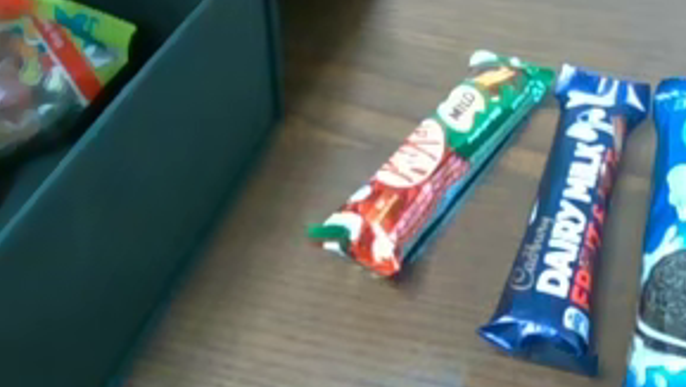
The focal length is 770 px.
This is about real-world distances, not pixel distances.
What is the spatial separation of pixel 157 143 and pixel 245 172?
0.262ft

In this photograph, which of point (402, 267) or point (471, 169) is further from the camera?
point (471, 169)

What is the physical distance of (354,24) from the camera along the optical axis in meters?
0.384

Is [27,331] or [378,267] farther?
[378,267]

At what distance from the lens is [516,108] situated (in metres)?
0.318

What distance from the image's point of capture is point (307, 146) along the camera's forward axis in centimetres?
32.2

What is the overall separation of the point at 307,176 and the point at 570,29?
0.163 metres

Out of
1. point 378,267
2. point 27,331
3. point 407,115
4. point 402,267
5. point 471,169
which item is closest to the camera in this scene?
point 27,331

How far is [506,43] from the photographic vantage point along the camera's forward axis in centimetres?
37.3

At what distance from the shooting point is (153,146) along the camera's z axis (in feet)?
0.742

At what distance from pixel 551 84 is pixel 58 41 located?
20.7cm

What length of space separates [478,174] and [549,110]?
5.4cm

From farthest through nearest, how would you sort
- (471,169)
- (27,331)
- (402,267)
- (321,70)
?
1. (321,70)
2. (471,169)
3. (402,267)
4. (27,331)

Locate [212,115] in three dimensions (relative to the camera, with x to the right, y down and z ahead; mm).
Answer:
(-42, -25, 259)

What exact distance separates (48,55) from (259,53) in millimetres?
81

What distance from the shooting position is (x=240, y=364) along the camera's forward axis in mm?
249

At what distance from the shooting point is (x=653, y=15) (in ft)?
1.279

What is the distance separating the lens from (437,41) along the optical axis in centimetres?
37.4

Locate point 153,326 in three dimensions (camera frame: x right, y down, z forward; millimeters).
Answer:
(-63, 44, 257)

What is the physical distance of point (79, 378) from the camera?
0.719 feet

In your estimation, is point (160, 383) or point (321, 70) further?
point (321, 70)

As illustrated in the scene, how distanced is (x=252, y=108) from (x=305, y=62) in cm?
7.5

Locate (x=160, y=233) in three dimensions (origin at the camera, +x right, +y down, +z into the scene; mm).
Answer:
(-56, 13, 244)
